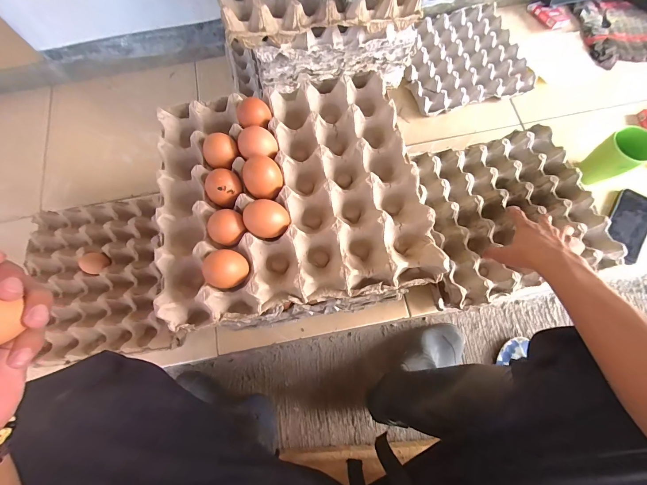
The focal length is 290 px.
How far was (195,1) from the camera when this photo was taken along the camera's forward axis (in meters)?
0.72

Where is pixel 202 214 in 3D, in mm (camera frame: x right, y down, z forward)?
(-136, -31, 331)

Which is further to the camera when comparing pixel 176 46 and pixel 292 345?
pixel 176 46

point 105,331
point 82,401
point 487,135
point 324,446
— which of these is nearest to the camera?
point 82,401

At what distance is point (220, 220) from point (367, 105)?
26.2 centimetres

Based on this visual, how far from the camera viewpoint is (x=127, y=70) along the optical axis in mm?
829

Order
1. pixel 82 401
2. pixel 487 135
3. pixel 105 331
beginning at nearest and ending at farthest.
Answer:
pixel 82 401
pixel 105 331
pixel 487 135

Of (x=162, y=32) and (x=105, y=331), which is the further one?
(x=162, y=32)

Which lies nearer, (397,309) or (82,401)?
(82,401)

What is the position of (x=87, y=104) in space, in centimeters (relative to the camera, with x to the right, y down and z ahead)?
(-64.9, -38.0, 81.3)

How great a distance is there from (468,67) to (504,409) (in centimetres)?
79.0

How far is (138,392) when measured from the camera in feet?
1.13

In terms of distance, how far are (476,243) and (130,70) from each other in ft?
3.29

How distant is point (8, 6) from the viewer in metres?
0.64

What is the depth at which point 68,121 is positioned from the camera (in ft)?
2.61

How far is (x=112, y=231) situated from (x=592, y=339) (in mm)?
803

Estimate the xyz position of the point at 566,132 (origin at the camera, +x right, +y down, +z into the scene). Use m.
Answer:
(0.620, -0.281, 0.753)

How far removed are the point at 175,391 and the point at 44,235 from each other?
0.51 m

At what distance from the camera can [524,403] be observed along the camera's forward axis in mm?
337

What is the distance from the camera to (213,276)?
30.4 centimetres

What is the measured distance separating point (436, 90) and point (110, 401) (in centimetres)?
87.1

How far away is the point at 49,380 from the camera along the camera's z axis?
0.29 m

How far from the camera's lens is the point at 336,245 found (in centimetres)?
33.0
